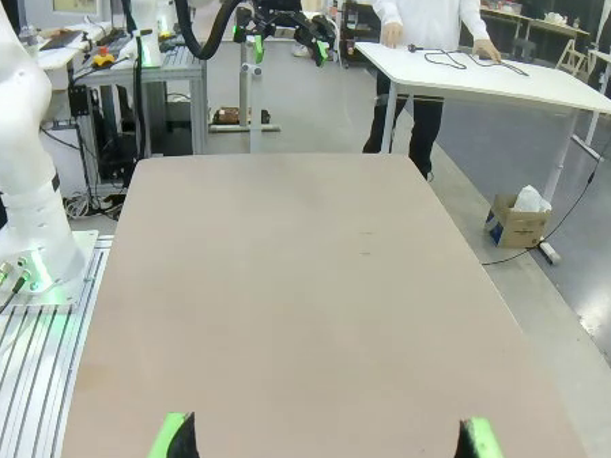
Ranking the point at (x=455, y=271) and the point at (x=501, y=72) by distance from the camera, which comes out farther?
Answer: the point at (x=501, y=72)
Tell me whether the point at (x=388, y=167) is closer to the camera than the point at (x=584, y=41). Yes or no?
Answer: yes
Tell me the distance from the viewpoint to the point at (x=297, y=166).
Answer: about 102.6 cm
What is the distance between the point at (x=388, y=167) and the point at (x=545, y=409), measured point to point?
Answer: about 63.8 cm
